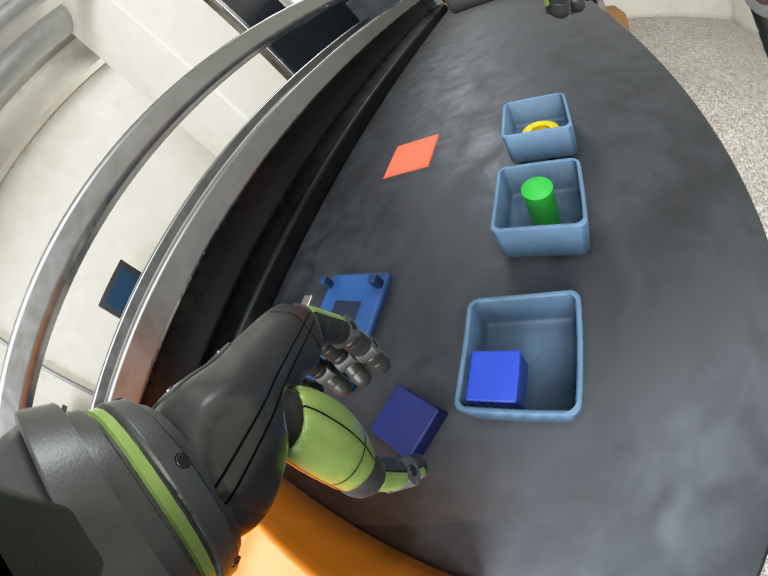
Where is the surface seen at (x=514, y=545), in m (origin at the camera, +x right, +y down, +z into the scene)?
(0.086, 0.170, 0.135)

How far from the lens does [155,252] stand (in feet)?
1.921

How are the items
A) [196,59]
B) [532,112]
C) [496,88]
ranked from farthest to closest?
1. [196,59]
2. [496,88]
3. [532,112]

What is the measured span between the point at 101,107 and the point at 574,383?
4172mm

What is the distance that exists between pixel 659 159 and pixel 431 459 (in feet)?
1.149

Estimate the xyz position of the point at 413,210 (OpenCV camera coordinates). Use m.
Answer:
(0.036, -0.095, 0.362)

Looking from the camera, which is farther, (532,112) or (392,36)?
(392,36)

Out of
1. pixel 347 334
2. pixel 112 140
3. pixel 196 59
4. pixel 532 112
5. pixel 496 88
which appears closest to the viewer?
pixel 347 334

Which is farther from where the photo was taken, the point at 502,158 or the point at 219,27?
the point at 219,27

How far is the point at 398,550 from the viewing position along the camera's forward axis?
17.2 centimetres

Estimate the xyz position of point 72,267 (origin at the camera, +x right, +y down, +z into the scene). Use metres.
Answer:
(-0.382, -0.025, 0.228)

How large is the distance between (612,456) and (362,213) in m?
0.405

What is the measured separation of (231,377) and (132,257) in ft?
11.474

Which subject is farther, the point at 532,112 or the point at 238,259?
the point at 238,259

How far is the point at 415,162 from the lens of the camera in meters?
0.411

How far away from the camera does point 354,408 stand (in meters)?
0.268

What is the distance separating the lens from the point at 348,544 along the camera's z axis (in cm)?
16.1

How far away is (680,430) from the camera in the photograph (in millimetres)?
108

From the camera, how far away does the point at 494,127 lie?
356 millimetres

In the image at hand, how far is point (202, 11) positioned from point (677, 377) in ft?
9.677

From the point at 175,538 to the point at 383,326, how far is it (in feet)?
0.879

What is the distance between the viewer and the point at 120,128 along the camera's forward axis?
6.832ft

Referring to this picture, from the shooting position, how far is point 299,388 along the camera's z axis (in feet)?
0.317
